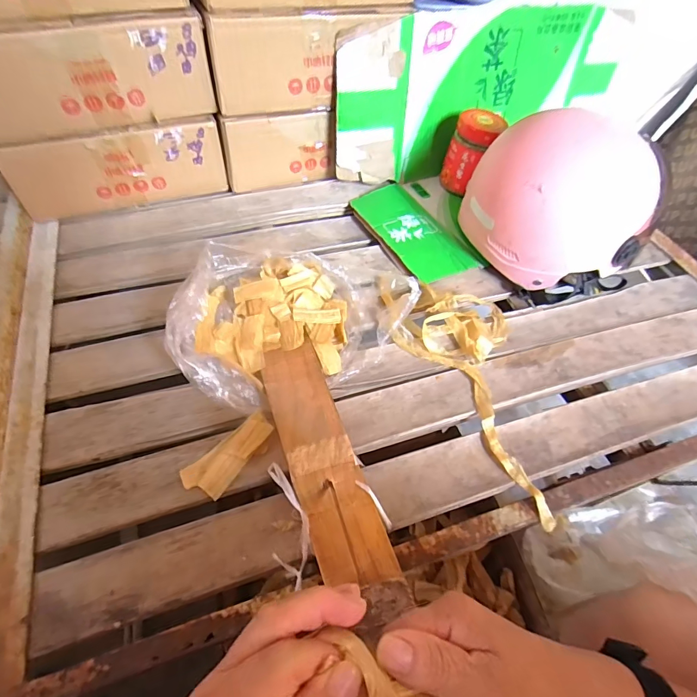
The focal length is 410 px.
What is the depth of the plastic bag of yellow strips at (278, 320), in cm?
43.7
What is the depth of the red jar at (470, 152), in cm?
62.4
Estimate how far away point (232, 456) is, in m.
0.38
